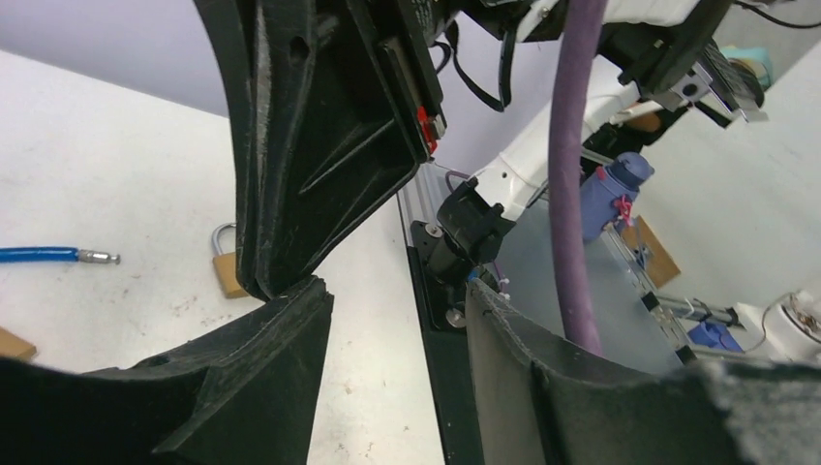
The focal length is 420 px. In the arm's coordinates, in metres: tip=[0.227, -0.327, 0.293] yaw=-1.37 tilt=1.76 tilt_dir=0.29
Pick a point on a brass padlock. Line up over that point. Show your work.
Brass padlock: pixel (224, 259)
Spot straight below the gripper: below the image
Offset right in the image ≈ -0.098 m
Offset up in the image ≈ 0.228 m
Image right, in the arm's axes = (cos(yaw), sin(yaw)) = (cos(-1.37), sin(-1.37)) = (0.199, -0.980)
Image up, in the arm's axes = (-sin(yaw), cos(yaw)) = (0.980, 0.199)
Move = offset right × image right + offset up × image up = -0.098 × (0.199, -0.980) + 0.228 × (0.980, 0.199) = (0.204, 0.141) m
Goal = tip + move = (0.227, -0.327) + (0.204, 0.141) = (0.431, -0.186) m
Distance to move = √(0.204² + 0.141²) = 0.248 m
Lined up before the move (within 0.02 m)? 0.248 ≥ 0.02, so no
